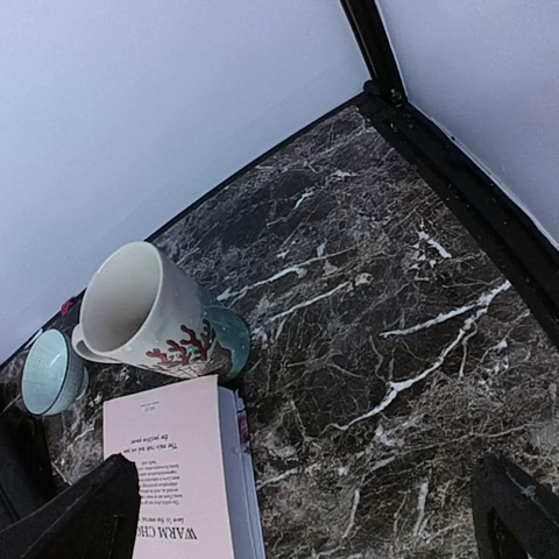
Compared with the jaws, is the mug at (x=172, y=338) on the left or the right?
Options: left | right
left
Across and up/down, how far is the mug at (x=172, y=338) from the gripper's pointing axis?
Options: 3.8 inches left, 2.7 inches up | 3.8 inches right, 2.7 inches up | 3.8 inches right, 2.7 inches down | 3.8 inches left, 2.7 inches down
3.8 inches left, 2.7 inches down
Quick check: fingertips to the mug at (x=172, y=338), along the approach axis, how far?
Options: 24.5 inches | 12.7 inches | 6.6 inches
6.6 inches
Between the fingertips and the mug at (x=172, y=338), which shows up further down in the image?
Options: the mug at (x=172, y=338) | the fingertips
the fingertips
